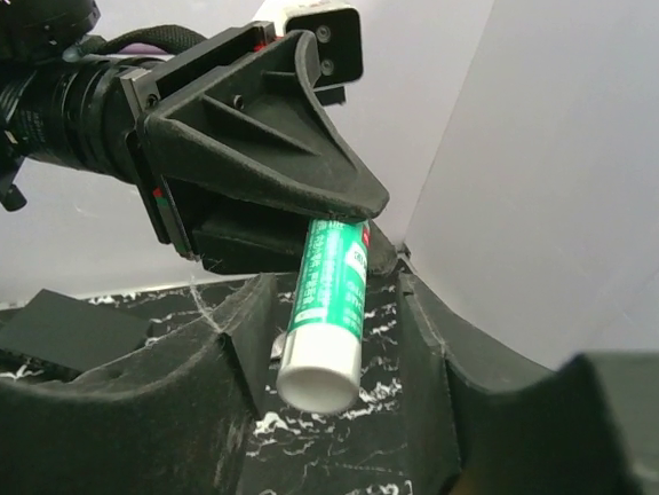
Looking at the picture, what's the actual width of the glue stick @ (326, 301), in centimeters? 1.8
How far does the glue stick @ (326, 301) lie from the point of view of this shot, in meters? 0.126
